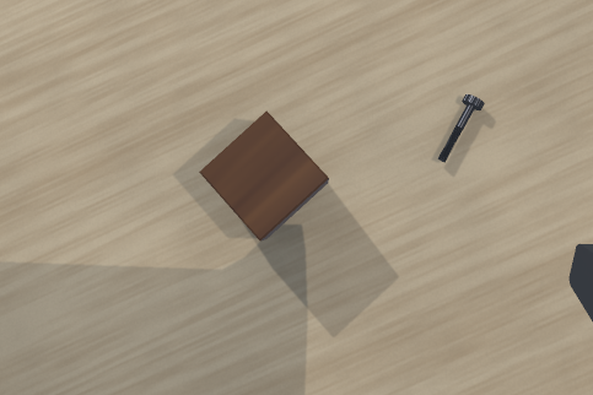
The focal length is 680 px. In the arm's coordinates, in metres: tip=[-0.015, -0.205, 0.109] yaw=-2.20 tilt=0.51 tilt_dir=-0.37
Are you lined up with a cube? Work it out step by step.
Cube: pixel (264, 177)
Where the gripper would land: (289, 236)
Error right in the image ≈ -0.006 m
Error up in the image ≈ 0.019 m
Image right, in the arm's axes = (cos(yaw), sin(yaw)) = (cos(-2.20), sin(-2.20)) = (-0.589, -0.808)
Image up, in the arm's axes = (-sin(yaw), cos(yaw)) = (0.808, -0.589)
Move = error right * image right + error up * image up = -0.006 * (-0.589, -0.808) + 0.019 * (0.808, -0.589) = (0.019, -0.006) m
New position = tip + move = (-0.015, -0.205) + (0.019, -0.006) = (0.004, -0.211) m
Distance to move = sqrt(0.019^2 + (-0.006)^2) = 0.01992 m
Lined up (within 0.02 m)? 0.01992 < 0.02, so yes
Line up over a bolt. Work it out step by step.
Bolt: pixel (462, 123)
Where the gripper would land: (289, 236)
Error right in the image ≈ 0.059 m
Error up in the image ≈ 0.041 m
Image right, in the arm's axes = (cos(yaw), sin(yaw)) = (cos(-2.20), sin(-2.20)) = (-0.589, -0.808)
Image up, in the arm's axes = (-sin(yaw), cos(yaw)) = (0.808, -0.589)
Move = error right * image right + error up * image up = 0.059 * (-0.589, -0.808) + 0.041 * (0.808, -0.589) = (-0.002, -0.072) m
New position = tip + move = (-0.015, -0.205) + (-0.002, -0.072) = (-0.017, -0.277) m
Distance to move = sqrt((-0.002)^2 + (-0.072)^2) = 0.072 m
Lined up before the move (within 0.02 m)? 0.072 >= 0.02, so no
